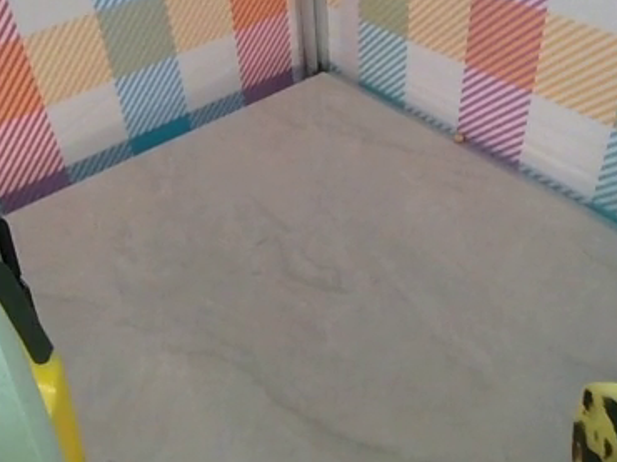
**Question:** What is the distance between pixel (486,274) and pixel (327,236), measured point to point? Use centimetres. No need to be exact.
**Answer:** 15

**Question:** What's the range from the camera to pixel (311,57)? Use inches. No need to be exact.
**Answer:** 36

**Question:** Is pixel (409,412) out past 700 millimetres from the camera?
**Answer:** No.

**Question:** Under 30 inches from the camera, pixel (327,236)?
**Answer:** Yes.

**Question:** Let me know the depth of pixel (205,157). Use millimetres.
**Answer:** 756

